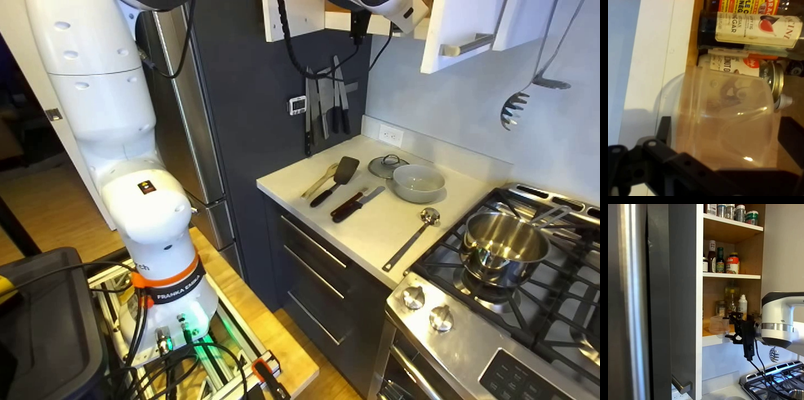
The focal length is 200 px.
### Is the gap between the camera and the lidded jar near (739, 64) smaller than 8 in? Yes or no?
no

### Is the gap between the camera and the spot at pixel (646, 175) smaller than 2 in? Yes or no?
no

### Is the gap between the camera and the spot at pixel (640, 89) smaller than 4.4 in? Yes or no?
no

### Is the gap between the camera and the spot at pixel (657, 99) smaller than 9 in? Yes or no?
yes

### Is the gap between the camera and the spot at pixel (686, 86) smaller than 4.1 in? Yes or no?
no

